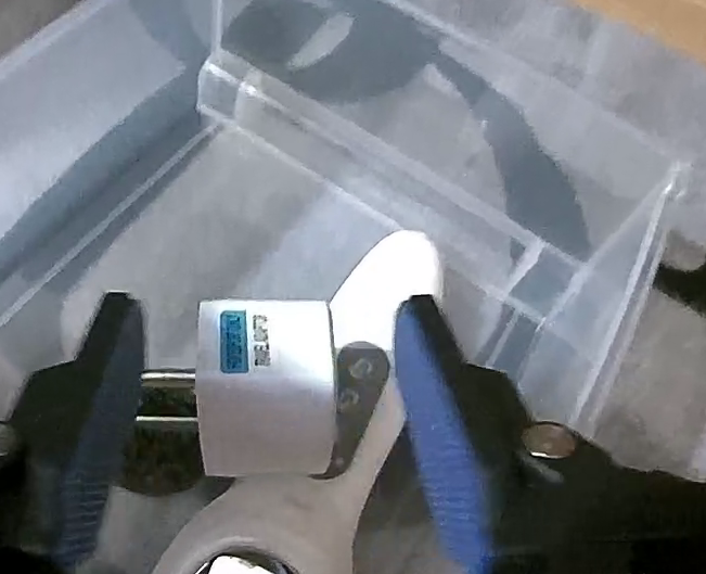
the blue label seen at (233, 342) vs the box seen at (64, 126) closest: The blue label
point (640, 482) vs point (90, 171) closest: Point (640, 482)
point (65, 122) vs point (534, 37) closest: Point (65, 122)
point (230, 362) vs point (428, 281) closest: Point (230, 362)
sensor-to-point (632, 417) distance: 21.1 cm
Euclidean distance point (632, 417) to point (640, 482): 14.3 cm
